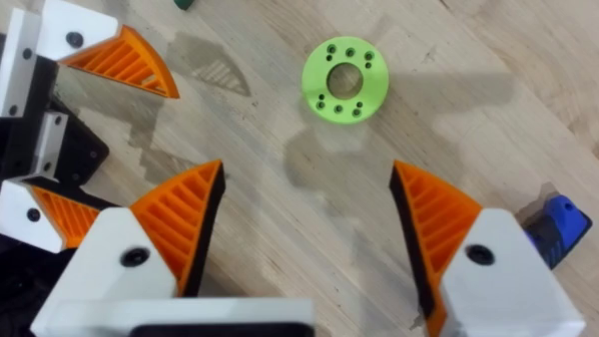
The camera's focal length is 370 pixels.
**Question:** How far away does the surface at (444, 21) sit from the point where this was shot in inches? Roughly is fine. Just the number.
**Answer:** 14

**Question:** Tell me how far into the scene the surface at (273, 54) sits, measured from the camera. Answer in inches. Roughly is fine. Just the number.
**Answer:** 16

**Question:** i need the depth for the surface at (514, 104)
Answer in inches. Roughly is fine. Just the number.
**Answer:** 15

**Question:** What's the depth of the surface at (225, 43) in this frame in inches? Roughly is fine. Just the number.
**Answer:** 16

